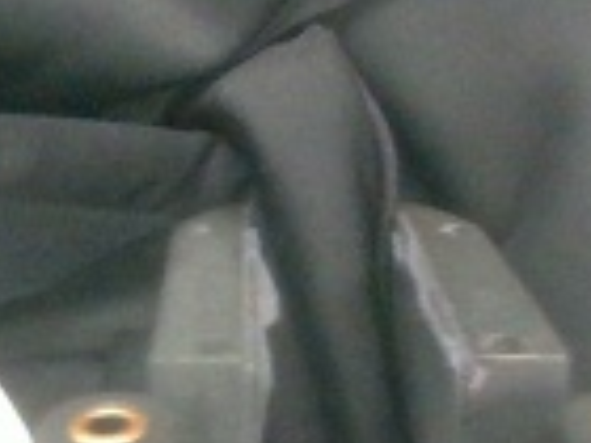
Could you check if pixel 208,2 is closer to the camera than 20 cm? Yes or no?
Yes.
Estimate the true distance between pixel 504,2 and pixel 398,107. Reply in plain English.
Around 2.0 cm.
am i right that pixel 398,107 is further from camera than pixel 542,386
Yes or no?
Yes.
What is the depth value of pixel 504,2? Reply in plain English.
Roughly 11.8 cm.
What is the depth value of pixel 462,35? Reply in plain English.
That's 11.5 cm.
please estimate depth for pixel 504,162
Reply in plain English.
It's about 11.1 cm away.
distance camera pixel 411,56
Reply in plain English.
About 11.3 cm.
